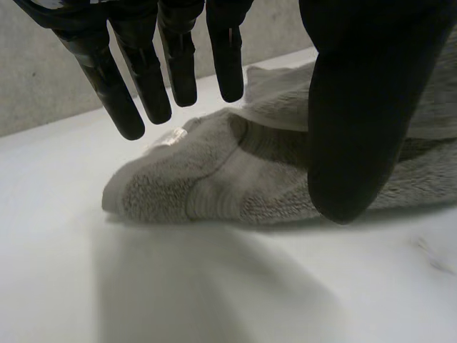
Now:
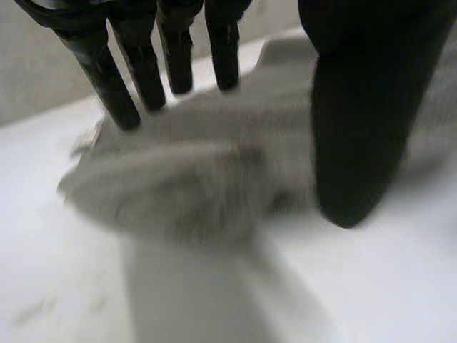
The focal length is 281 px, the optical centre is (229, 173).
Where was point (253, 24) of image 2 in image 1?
[207, 60]
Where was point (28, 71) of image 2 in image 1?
out of view
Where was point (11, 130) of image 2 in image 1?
out of view
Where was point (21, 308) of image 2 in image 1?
out of view
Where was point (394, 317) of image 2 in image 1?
out of view
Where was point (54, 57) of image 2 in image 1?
out of view
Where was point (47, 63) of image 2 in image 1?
out of view
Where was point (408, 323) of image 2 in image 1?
out of view
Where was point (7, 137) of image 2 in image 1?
out of view
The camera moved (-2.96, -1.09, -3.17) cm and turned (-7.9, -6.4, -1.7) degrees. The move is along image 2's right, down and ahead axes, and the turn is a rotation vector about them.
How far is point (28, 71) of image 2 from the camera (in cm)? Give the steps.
Match in image 1: out of view, so can't triangulate
Depth ≈ 58.8 cm
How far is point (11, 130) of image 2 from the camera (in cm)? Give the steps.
Match in image 1: out of view, so can't triangulate
Depth ≈ 58.3 cm
